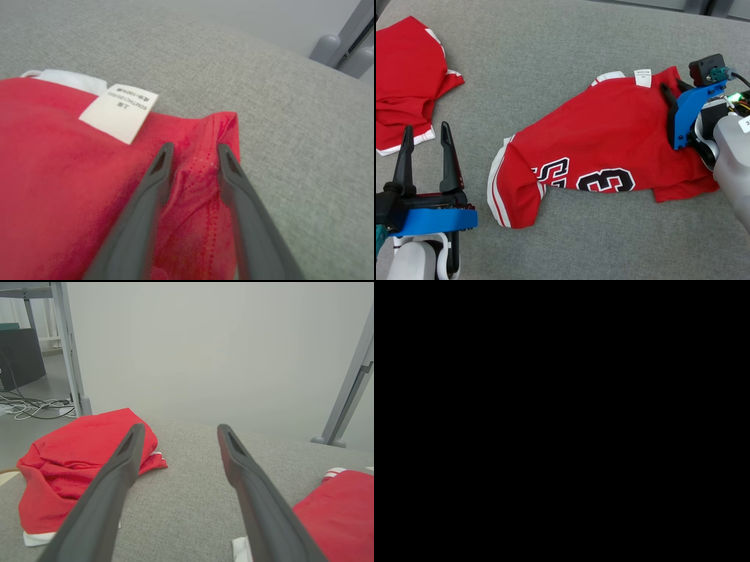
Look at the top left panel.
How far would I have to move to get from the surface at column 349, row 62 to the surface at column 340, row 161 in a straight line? They're about 0.369m apart.
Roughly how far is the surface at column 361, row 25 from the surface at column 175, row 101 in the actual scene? About 0.387m apart.
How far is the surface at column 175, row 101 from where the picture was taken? Around 0.128m.
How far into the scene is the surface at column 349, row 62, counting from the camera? About 0.345m.
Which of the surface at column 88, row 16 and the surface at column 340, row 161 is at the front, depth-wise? That's the surface at column 340, row 161.
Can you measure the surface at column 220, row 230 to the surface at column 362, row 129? Somewhere around 0.117m.
